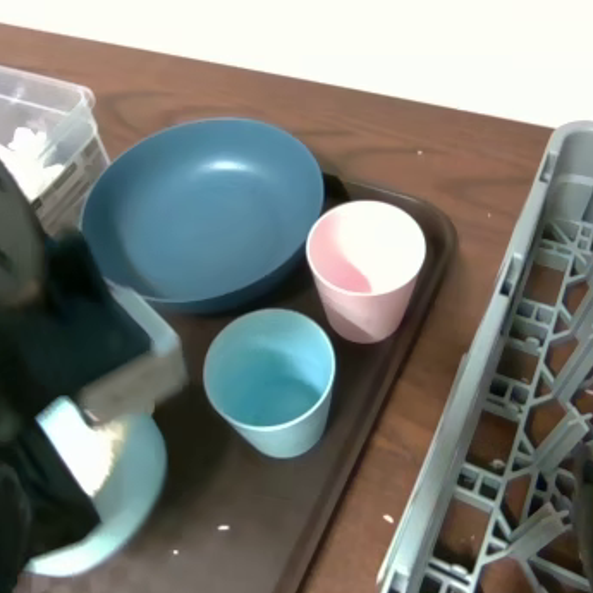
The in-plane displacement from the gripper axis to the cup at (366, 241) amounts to 5.3 centimetres to the right and 4.8 centimetres down.
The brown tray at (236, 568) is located 27.6 centimetres from the end effector's fingertips.
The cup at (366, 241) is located 30.7 centimetres from the end effector's fingertips.
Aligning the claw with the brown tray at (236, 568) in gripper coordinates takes 3.2 centimetres to the left and 21.5 centimetres down.
